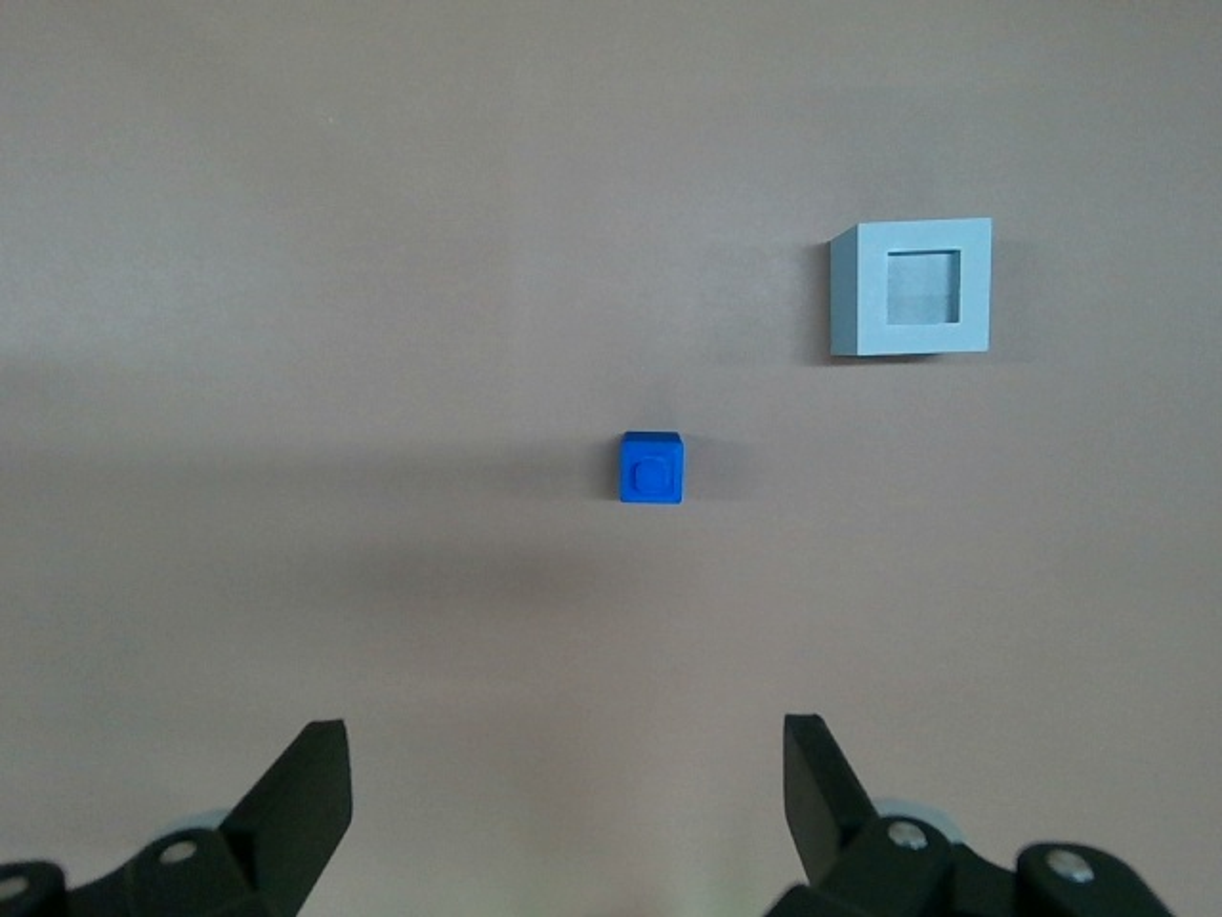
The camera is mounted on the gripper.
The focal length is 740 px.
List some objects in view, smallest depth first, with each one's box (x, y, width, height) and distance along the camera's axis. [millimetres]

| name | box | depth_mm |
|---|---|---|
| blue cube | [831, 218, 162, 137] | 513 |
| blue cube | [621, 432, 63, 72] | 529 |

